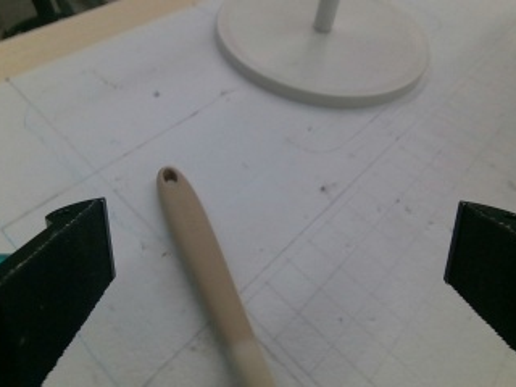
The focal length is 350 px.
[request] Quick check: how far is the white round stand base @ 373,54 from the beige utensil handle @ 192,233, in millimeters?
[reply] 245 mm
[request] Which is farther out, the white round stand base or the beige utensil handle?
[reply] the white round stand base
